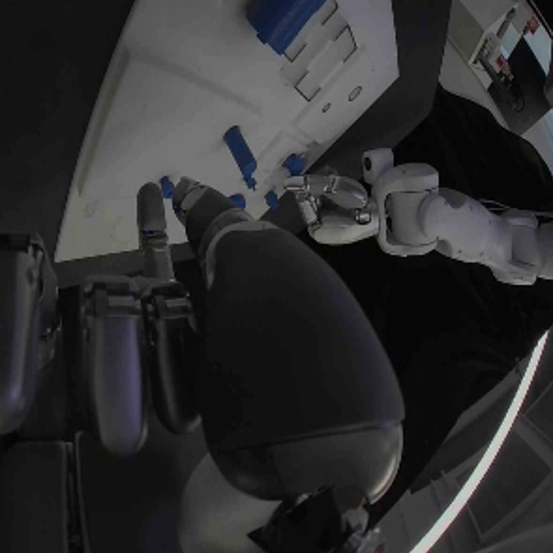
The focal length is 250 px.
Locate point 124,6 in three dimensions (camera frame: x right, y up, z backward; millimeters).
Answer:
(-76, 124, -89)

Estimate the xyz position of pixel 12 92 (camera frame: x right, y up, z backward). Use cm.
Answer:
(-14.7, 8.7, -7.2)

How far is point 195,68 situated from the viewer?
0.483 feet

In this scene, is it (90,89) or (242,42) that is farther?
(242,42)

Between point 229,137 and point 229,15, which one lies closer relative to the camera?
point 229,15

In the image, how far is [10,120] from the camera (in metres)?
0.08

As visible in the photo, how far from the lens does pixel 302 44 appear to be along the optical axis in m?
0.17

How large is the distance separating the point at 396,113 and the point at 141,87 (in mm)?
553

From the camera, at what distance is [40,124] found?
0.330 ft

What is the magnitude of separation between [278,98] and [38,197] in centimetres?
24.1

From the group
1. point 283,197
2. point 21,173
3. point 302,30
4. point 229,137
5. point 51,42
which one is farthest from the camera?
point 283,197

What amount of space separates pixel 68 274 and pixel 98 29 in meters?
0.26

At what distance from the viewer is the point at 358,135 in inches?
18.53

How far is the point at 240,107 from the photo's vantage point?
0.20 m

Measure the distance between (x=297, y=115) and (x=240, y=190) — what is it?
12.2 cm

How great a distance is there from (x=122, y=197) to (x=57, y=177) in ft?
0.20

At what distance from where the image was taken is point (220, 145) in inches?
8.60

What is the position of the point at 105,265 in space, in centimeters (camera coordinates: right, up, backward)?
(-23.3, 1.0, -29.1)

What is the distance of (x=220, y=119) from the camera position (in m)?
0.19

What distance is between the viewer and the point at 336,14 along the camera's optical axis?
0.17 m

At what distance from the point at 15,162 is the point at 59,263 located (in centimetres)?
14.6

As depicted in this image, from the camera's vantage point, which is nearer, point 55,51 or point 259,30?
point 55,51

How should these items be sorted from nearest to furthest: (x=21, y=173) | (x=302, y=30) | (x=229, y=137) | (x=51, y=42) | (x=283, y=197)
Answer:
(x=51, y=42), (x=21, y=173), (x=302, y=30), (x=229, y=137), (x=283, y=197)
